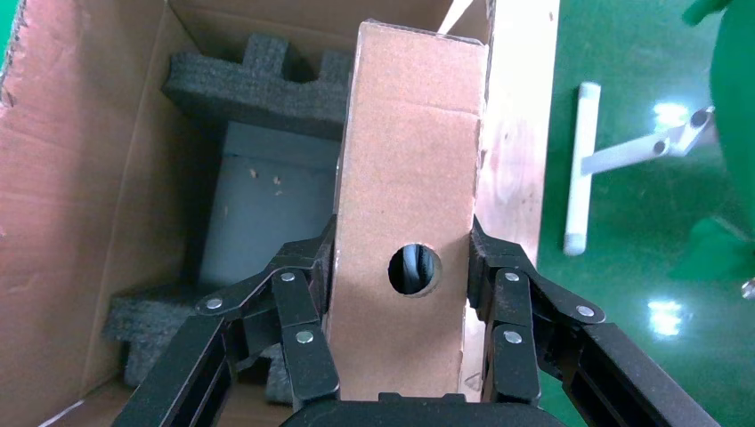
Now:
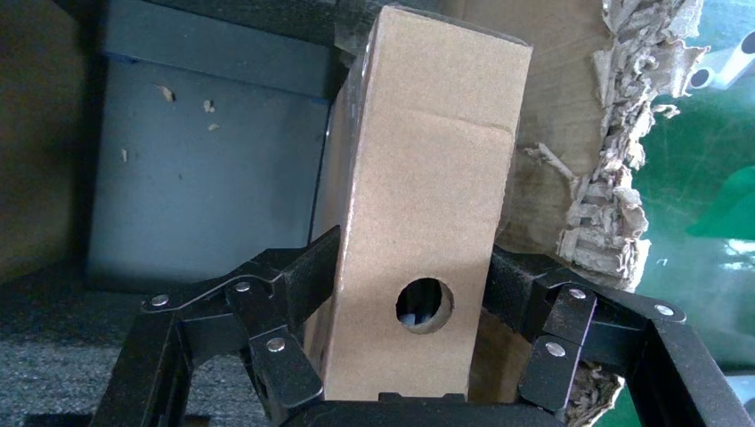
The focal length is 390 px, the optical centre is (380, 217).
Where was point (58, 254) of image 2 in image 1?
[181, 272]
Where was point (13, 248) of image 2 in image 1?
[163, 263]
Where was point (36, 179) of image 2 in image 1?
[177, 223]
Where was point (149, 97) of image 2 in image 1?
[242, 175]
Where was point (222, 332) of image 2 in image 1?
on the gripper
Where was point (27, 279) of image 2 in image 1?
[166, 283]
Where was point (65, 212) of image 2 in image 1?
[187, 245]
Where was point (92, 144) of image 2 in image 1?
[207, 204]
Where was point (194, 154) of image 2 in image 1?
[266, 209]
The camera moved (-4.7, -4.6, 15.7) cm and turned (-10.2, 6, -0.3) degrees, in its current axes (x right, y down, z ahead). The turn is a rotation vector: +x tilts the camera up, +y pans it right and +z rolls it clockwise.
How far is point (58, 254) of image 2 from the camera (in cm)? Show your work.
Match in image 1: (181, 272)
Lens distortion: small
With the camera's turn undone = (181, 272) rotated by (10.2, -6, 0.3) degrees = (128, 202)
Disparity in x = 128 - 58 = 70 px
Pixels from centre = 128 - 380 = -252 px
Depth = (focal length · move right - pixels from centre · move ahead) / disparity = (390 · (-4.7) - (-252) · 15.7) / 70 = (-1833 - (-3956.4)) / 70 = 2123.4 / 70 = 30.3 cm
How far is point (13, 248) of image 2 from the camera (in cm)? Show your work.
Match in image 1: (163, 263)
Lens distortion: small
With the camera's turn undone = (163, 263) rotated by (10.2, -6, 0.3) degrees = (107, 193)
Disparity in x = 107 - 13 = 94 px
Pixels from centre = 107 - 380 = -273 px
Depth = (focal length · move right - pixels from centre · move ahead) / disparity = (390 · (-4.7) - (-273) · 15.7) / 94 = (-1833 - (-4286.1)) / 94 = 2453.1 / 94 = 26.1 cm
